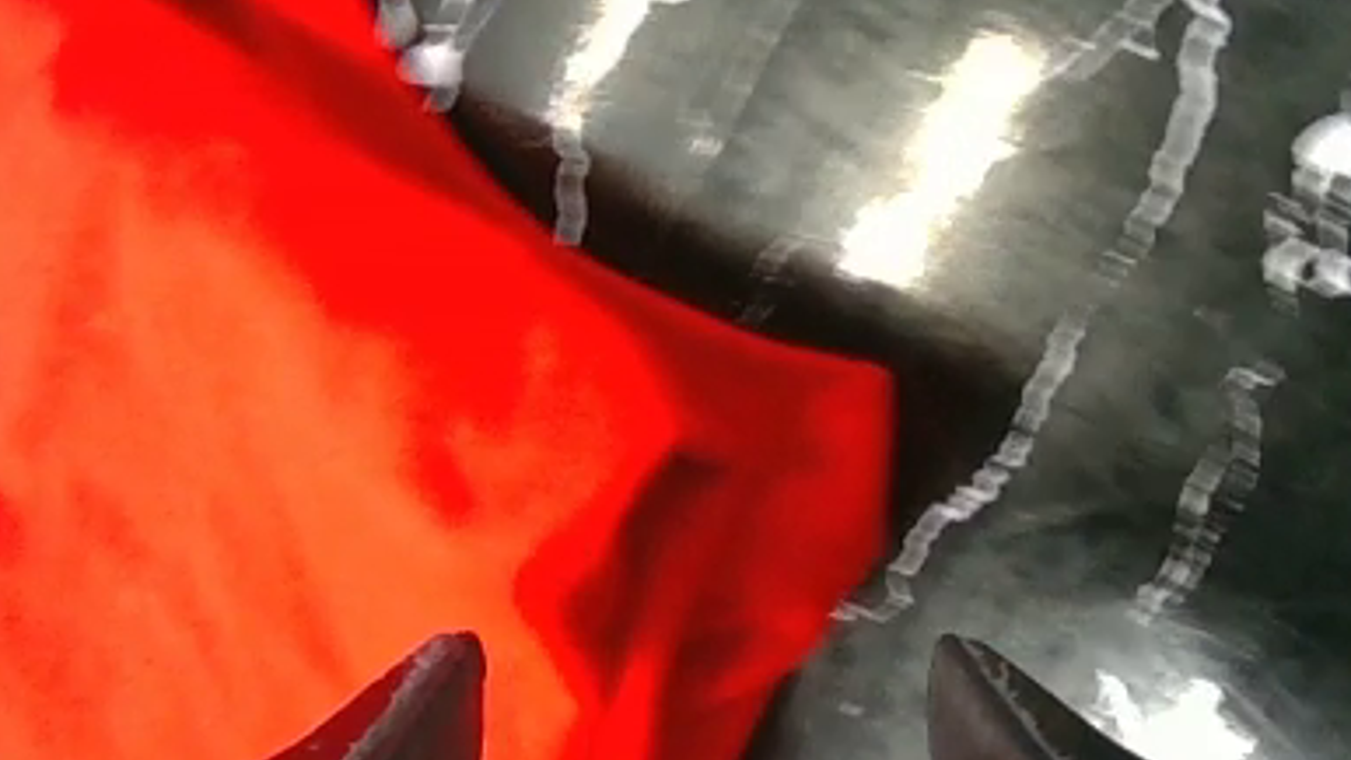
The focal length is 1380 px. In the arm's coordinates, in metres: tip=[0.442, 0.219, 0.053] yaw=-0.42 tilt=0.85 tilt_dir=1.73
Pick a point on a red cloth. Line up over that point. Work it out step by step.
Red cloth: at (155, 387)
Spot straight below the gripper: (857, 587)
Offset right in the image ≈ -0.111 m
Offset up in the image ≈ 0.023 m
Image right, in the arm's axes = (cos(yaw), sin(yaw)) = (cos(-0.42), sin(-0.42)) = (0.913, -0.408)
Image up, in the arm's axes = (-sin(yaw), cos(yaw)) = (0.408, 0.913)
Move = offset right * image right + offset up * image up = -0.111 * (0.913, -0.408) + 0.023 * (0.408, 0.913) = (-0.092, 0.066) m
Goal = tip + move = (0.442, 0.219) + (-0.092, 0.066) = (0.350, 0.285) m
Distance to move = sqrt((-0.092)^2 + 0.066^2) = 0.113 m
Already lined up (within 0.02 m)? 0.113 >= 0.02, so no
